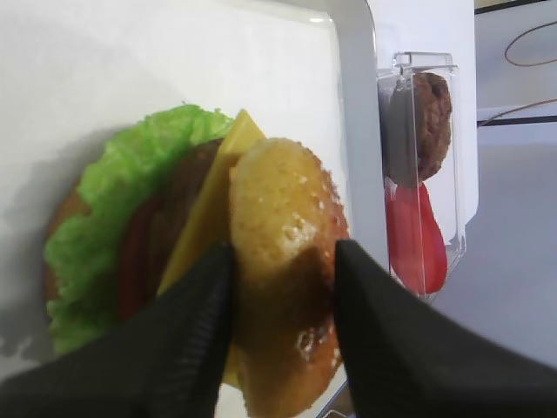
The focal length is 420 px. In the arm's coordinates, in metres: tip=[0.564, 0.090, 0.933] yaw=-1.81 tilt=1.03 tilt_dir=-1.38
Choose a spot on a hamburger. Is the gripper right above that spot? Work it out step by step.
Hamburger: at (190, 178)
Going straight down, the gripper lands at: (283, 287)
Gap right in the image ≈ -0.007 m
Gap up in the image ≈ 0.031 m
Image right, in the arm's axes = (cos(yaw), sin(yaw)) = (cos(-1.81), sin(-1.81)) = (-0.237, -0.972)
Image up, in the arm's axes = (-sin(yaw), cos(yaw)) = (0.972, -0.237)
Move = gap right × image right + gap up × image up = -0.007 × (-0.237, -0.972) + 0.031 × (0.972, -0.237) = (0.032, -0.001) m
Goal = tip + move = (0.564, 0.090) + (0.032, -0.001) = (0.596, 0.089) m
Length of the move = √(0.032² + (-0.001)²) = 0.032 m
Lined up (within 0.02 m)? 0.032 ≥ 0.02, so no
